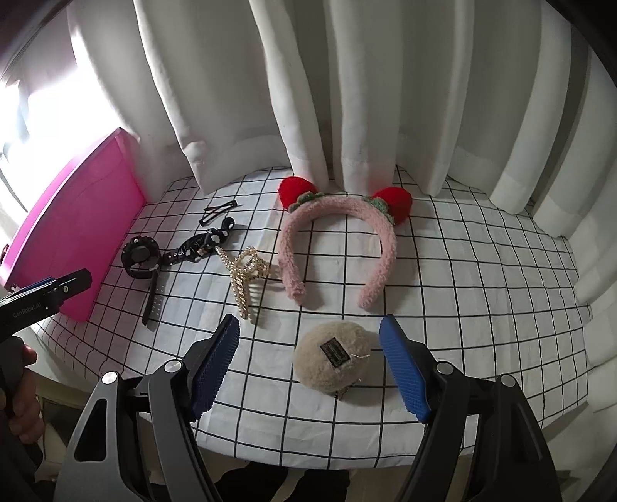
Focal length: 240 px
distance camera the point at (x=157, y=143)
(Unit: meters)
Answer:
0.359
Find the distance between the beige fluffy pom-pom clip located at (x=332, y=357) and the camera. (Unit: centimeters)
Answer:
19.1
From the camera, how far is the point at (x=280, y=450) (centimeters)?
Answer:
17.8
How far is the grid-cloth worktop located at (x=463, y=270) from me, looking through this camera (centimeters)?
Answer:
26.6
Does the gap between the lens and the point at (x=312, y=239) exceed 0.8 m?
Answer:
No.
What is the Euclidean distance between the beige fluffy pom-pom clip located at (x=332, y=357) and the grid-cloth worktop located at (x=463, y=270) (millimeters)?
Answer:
210
